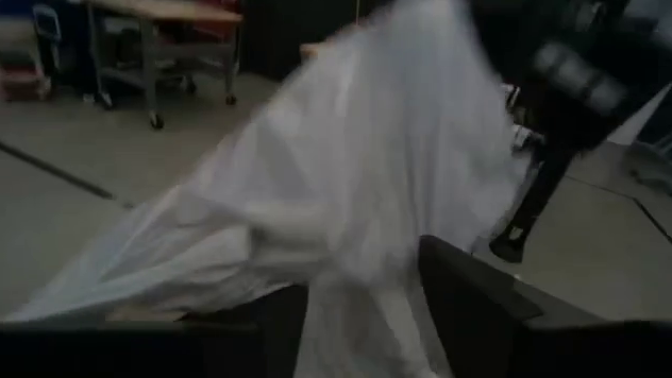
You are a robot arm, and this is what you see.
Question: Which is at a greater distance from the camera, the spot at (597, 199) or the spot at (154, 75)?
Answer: the spot at (597, 199)

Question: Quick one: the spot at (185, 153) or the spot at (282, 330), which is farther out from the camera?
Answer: the spot at (185, 153)

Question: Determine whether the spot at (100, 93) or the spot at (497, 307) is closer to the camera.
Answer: the spot at (497, 307)

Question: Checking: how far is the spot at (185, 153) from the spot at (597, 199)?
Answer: 424 centimeters

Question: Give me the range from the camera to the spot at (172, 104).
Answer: 375 centimeters

